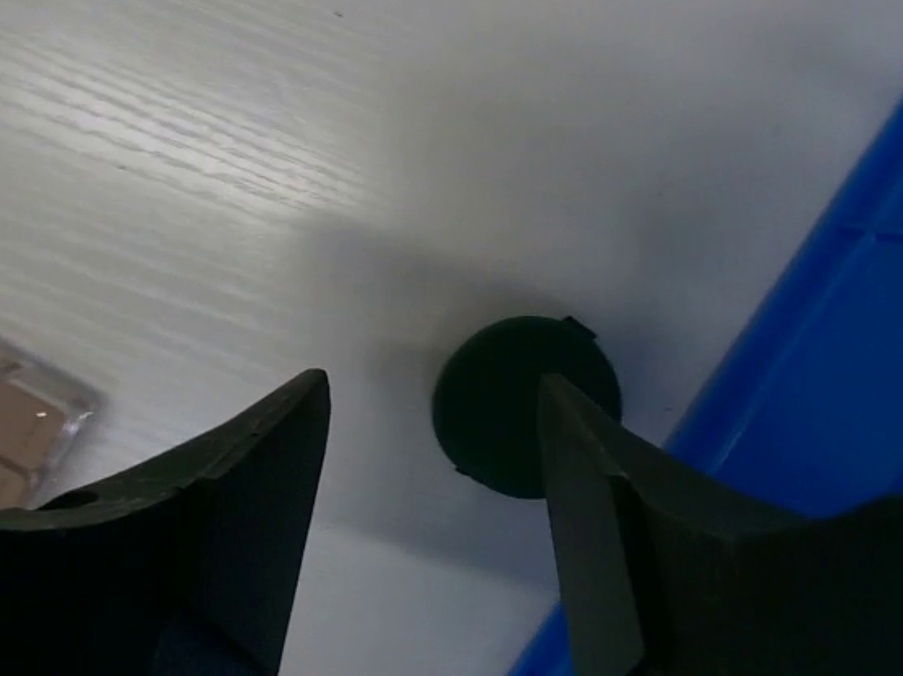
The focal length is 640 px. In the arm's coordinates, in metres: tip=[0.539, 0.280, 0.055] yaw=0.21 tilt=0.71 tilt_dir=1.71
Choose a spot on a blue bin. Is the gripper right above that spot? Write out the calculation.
Blue bin: at (882, 406)
Spot straight below the gripper: (429, 354)
Offset right in the image: about 0.096 m
Offset up in the image: about -0.001 m
Image right, in the arm's axes = (cos(yaw), sin(yaw)) = (cos(0.21), sin(0.21)) = (0.978, 0.208)
Image up, in the arm's axes = (-sin(yaw), cos(yaw)) = (-0.208, 0.978)
Move = offset right * image right + offset up * image up = 0.096 * (0.978, 0.208) + (-0.001) * (-0.208, 0.978) = (0.094, 0.019) m
Goal = tip + move = (0.539, 0.280) + (0.094, 0.019) = (0.633, 0.299) m
Distance to move = sqrt(0.094^2 + 0.019^2) = 0.096 m
Lined up (within 0.02 m)? 0.096 >= 0.02, so no
